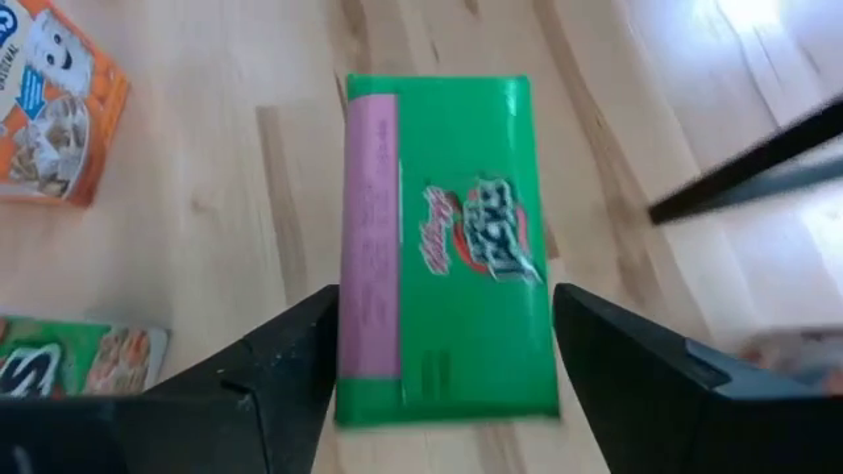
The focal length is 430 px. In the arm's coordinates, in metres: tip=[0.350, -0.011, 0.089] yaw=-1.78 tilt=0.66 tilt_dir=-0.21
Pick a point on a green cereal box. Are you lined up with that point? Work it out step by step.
Green cereal box: pixel (448, 250)
Spot straight below the gripper: (461, 308)
Error right in the image ~ -0.005 m
Error up in the image ~ 0.006 m
Image right, in the arm's axes = (cos(yaw), sin(yaw)) = (cos(-1.78), sin(-1.78)) = (-0.208, -0.978)
Image up, in the arm's axes = (-sin(yaw), cos(yaw)) = (0.978, -0.208)
Move = error right * image right + error up * image up = -0.005 * (-0.208, -0.978) + 0.006 * (0.978, -0.208) = (0.007, 0.004) m
New position = tip + move = (0.350, -0.011) + (0.007, 0.004) = (0.357, -0.007) m
Distance to move = sqrt(0.007**2 + 0.004**2) = 0.008 m
Lined up (within 0.02 m)? 0.008 < 0.02, so yes
